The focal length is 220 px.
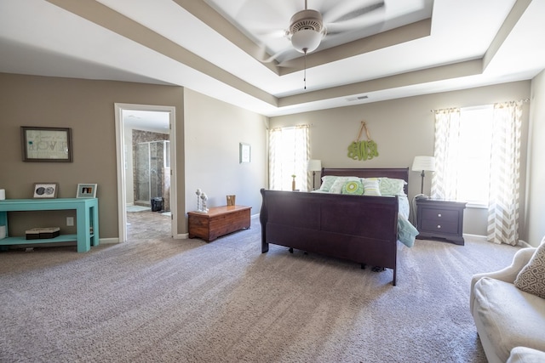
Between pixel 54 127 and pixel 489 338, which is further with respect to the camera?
pixel 54 127

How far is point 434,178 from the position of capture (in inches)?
161

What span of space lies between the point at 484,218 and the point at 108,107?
6422 millimetres

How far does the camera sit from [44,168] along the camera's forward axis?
3381 mm

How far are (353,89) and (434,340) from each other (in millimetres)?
3841

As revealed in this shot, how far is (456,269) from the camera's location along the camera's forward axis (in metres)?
2.70

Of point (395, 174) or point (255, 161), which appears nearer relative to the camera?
point (395, 174)

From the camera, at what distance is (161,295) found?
7.07ft

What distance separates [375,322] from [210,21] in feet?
10.9

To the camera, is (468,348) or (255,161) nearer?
(468,348)

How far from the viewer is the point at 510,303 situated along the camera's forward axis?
1247 mm

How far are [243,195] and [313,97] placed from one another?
2.66 metres

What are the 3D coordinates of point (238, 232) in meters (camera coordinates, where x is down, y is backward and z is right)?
(0.98, -4.31, -0.66)

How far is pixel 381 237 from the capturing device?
2.45 m

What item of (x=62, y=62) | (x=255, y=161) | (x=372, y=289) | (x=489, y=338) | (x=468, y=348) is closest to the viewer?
(x=489, y=338)

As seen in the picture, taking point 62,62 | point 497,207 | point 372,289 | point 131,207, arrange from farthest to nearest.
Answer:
point 131,207 → point 497,207 → point 62,62 → point 372,289

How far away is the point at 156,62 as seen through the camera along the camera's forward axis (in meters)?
2.91

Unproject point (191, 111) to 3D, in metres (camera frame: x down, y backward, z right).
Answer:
(-1.22, -3.94, -1.43)

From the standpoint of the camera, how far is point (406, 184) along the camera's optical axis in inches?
167

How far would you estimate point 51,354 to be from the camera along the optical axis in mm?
1465

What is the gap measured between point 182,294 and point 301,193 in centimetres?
174

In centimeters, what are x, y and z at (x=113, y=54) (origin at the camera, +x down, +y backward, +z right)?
(-153, -271, -191)

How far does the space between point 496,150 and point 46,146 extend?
7.04 metres
